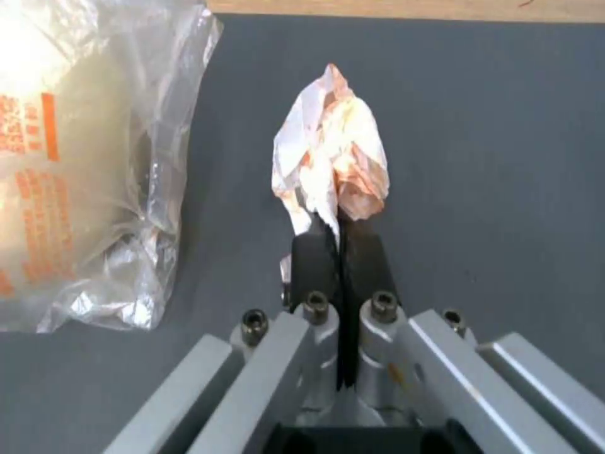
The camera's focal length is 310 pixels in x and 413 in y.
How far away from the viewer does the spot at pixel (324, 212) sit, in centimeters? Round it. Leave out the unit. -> 12
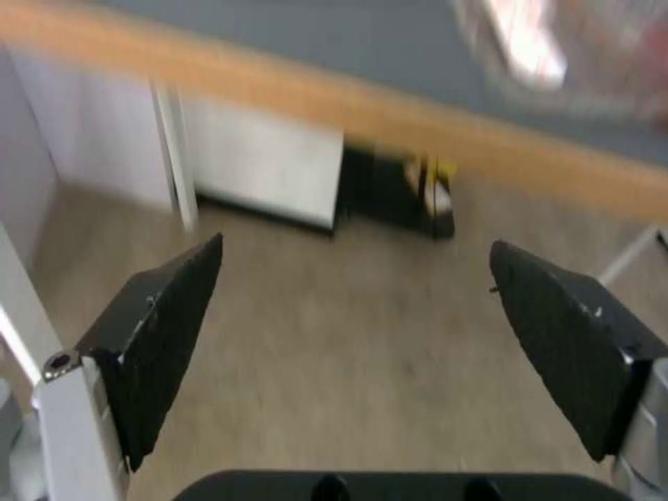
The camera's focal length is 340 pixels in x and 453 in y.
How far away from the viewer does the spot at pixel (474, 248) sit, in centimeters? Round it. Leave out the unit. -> 121
